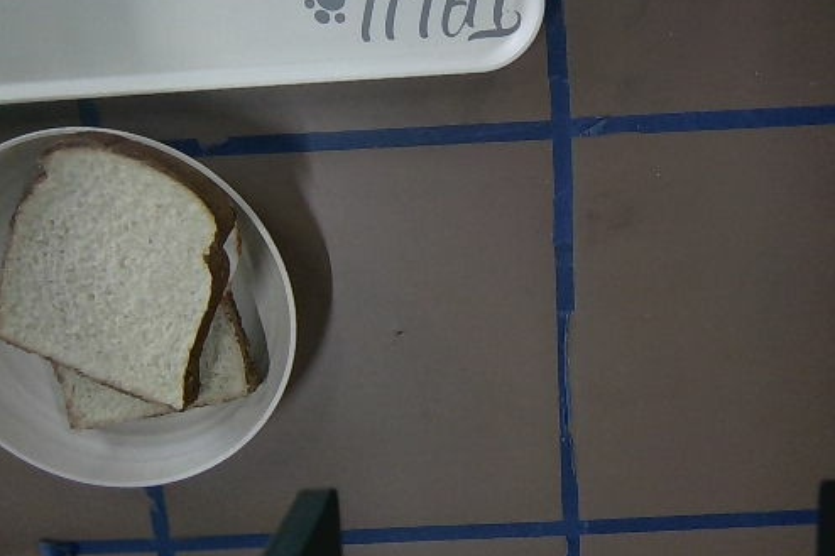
the plate at (17,409) distance from fingertips: 39.0 cm.
the bread at (115,269) target offset from the fingertips: 21.2 cm to the left, then 1.1 cm up, then 22.8 cm forward.
